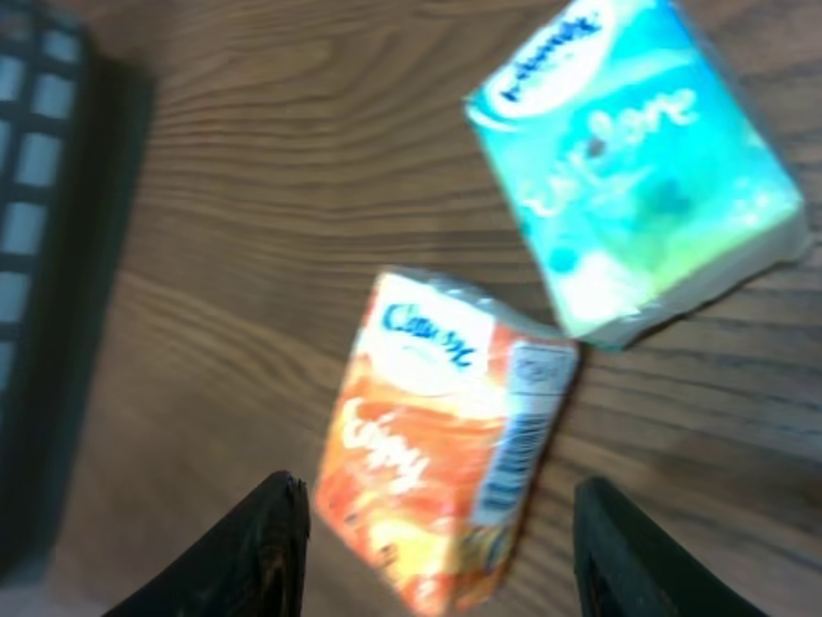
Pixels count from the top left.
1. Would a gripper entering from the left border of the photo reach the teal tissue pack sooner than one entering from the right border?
no
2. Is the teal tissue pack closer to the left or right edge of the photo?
right
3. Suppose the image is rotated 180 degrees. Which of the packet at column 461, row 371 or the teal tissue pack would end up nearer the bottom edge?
the teal tissue pack
